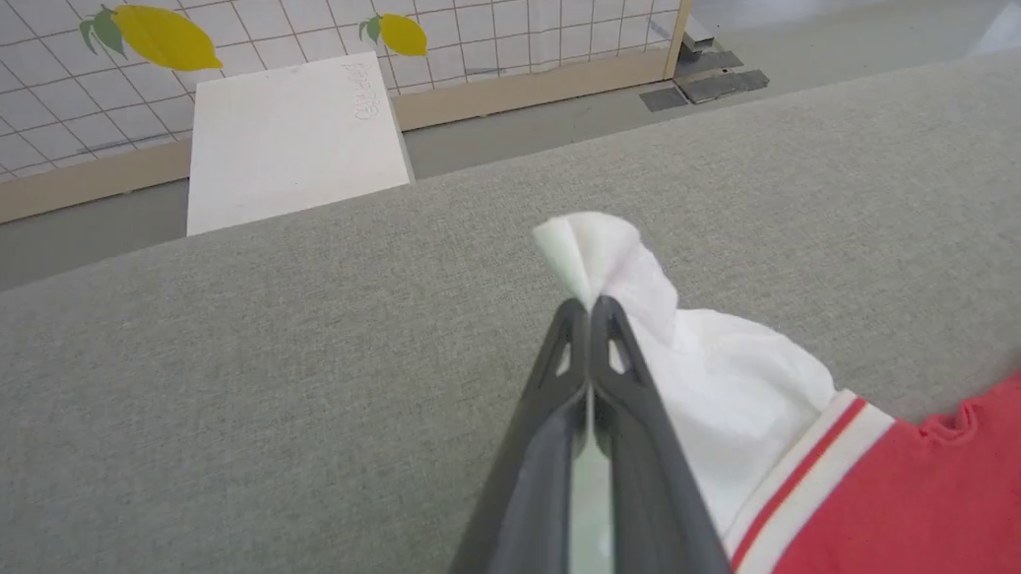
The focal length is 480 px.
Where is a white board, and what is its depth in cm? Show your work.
Pixel: (287, 139)
Edges: (190, 160), (394, 114)
Apparent span = √((394 − 190)² + (160 − 114)²) = 209 px
Actual span ≈ 22.7 cm
Depth = focal length × actual span / apparent span = 480 × 22.7 / 209 = 52.1 cm
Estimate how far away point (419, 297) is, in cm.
19.9
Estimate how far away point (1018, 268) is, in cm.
21.4
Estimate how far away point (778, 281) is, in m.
0.206
